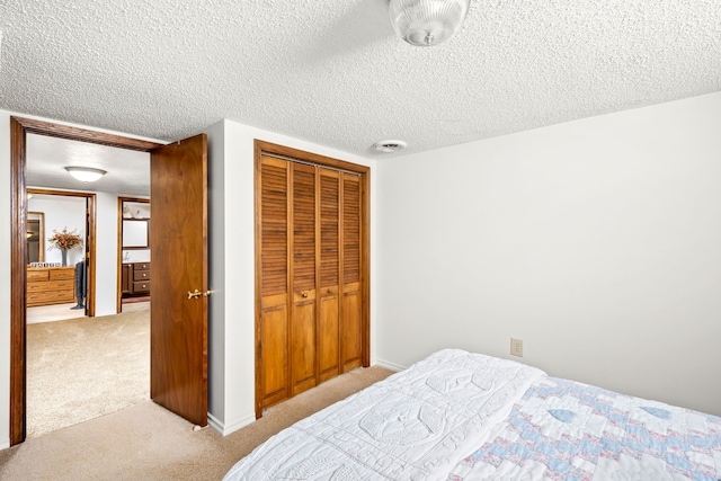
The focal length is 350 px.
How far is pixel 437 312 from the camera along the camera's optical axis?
10.6 ft

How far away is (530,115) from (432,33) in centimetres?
152

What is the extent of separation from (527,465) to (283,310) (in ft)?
6.89

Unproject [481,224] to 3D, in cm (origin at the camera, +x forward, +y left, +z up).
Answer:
(294, -103, 13)

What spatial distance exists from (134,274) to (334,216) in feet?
22.4

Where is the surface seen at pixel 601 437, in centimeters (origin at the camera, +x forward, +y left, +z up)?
(136, -95, -78)

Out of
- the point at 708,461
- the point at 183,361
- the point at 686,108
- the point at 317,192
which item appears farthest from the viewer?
the point at 317,192

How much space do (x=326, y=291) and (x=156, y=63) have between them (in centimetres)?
220

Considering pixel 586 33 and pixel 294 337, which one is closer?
pixel 586 33

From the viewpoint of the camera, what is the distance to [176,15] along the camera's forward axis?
1.27 metres

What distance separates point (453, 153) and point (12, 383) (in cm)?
359

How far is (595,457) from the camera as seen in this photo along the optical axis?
1.24 meters

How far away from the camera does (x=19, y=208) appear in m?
2.24

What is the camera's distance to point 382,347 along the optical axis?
3689mm

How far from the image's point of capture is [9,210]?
2184 mm

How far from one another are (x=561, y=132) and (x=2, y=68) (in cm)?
328

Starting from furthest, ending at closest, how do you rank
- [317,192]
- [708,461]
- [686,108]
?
[317,192]
[686,108]
[708,461]

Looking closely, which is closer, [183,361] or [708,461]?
[708,461]

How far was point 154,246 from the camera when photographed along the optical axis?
288 cm

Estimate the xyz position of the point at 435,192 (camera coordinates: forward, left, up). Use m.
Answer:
(3.23, -0.70, 0.45)

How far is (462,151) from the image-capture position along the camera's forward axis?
9.95ft

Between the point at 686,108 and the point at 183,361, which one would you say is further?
the point at 183,361

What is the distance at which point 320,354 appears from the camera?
321 cm
